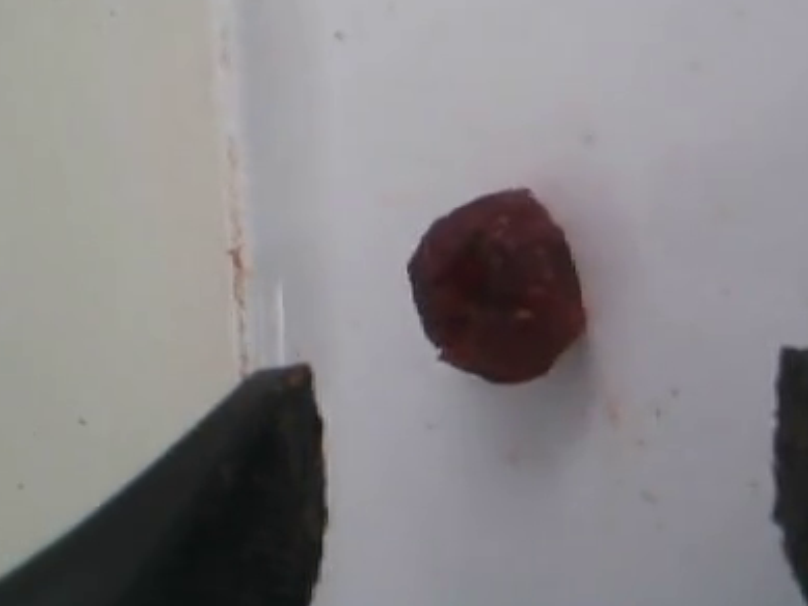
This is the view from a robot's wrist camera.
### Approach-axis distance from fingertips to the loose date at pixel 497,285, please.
3.9 centimetres forward.

